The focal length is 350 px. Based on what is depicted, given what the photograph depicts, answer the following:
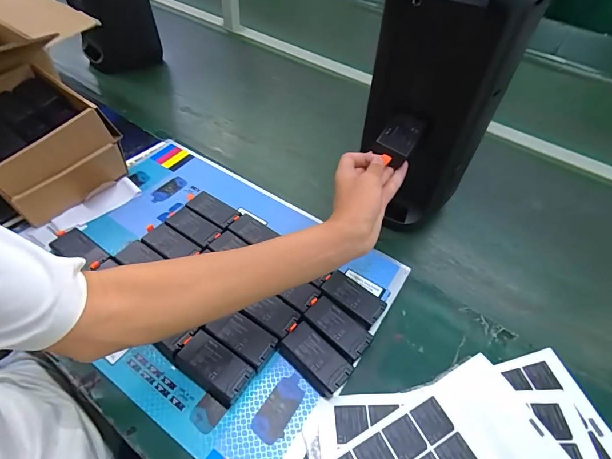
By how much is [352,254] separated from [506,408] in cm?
26.8

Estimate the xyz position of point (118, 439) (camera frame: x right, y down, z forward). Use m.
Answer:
(-0.253, 0.283, 0.470)

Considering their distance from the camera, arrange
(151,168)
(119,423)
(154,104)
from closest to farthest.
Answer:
(119,423), (151,168), (154,104)

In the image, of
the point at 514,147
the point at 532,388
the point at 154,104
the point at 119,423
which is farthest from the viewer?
the point at 154,104

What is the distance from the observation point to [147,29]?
0.84 meters

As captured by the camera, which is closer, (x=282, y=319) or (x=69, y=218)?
(x=282, y=319)

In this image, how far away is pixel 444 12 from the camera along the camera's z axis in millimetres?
380

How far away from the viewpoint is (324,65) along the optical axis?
100.3 cm

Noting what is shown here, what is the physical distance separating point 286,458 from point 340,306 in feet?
0.61

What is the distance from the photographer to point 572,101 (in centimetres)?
97.8

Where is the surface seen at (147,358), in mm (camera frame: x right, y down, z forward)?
(-197, 160, 435)

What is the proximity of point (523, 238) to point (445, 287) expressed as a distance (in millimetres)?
185

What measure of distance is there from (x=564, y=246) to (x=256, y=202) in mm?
557

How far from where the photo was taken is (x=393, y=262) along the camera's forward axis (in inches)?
21.87

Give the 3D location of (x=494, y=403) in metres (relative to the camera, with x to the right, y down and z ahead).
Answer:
(0.228, 0.211, 0.425)

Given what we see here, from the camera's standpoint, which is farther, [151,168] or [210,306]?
[151,168]

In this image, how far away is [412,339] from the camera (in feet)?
1.58

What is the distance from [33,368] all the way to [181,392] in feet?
0.75

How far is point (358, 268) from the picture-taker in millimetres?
548

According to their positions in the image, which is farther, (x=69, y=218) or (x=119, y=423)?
(x=69, y=218)

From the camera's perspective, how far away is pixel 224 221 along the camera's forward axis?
56.0cm

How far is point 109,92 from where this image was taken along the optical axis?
839mm

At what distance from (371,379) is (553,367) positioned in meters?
0.25
